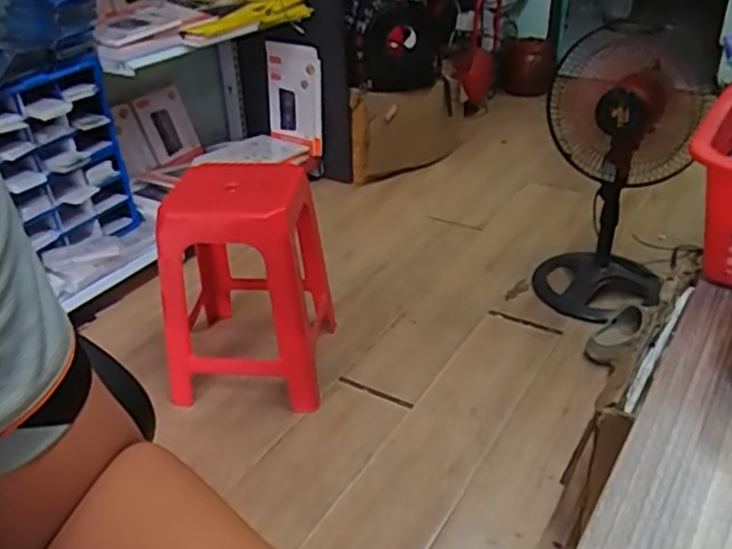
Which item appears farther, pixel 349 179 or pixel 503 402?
pixel 349 179

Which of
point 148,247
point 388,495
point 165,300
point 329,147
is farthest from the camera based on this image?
point 329,147

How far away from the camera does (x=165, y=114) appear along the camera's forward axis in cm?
219.2

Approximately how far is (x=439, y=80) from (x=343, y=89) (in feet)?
1.27

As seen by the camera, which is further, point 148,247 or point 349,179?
point 349,179

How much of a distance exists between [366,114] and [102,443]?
6.495 feet

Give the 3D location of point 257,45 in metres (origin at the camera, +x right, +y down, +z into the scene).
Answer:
(-0.369, -0.779, 2.306)

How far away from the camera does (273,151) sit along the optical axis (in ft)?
7.67

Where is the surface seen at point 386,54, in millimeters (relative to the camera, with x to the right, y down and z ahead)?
(63, -685, 2110)

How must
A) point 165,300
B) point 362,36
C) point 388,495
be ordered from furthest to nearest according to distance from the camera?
point 362,36 > point 165,300 > point 388,495

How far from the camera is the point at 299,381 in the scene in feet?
4.56

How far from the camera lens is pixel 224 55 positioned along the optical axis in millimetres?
2395

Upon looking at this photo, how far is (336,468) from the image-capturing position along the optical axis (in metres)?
1.30

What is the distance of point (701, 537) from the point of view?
28.8 cm

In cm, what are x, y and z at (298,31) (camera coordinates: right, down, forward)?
(-21.8, -77.8, 217.5)

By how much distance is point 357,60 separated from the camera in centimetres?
214.6

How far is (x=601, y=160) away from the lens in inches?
60.72

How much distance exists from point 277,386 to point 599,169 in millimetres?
848

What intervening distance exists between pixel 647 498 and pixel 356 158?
2.07 metres

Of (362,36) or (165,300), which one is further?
(362,36)

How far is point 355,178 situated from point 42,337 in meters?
2.05

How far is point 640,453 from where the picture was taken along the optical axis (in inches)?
13.02

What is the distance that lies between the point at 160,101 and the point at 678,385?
6.797ft
